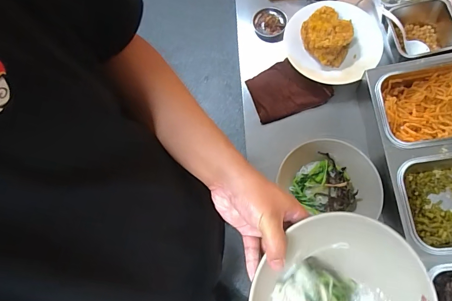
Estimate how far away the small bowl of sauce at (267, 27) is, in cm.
92.5
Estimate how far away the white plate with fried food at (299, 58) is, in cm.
83.4
